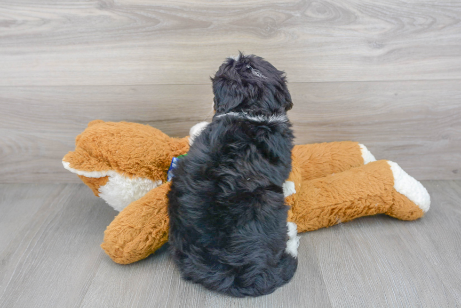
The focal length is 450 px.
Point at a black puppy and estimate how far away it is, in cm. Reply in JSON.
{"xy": [237, 186], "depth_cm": 50.6}
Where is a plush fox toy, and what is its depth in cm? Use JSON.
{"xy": [305, 190], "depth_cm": 64.3}
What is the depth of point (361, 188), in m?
0.635
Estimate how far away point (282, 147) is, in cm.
53.0
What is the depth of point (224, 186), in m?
0.506
